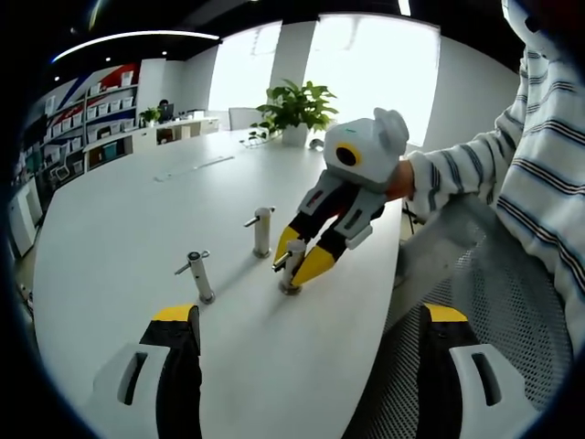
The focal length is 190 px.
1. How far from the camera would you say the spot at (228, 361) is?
Depth: 132 mm.
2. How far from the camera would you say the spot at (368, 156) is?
Depth: 164 mm.
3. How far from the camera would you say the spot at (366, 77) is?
Depth: 1890 mm.
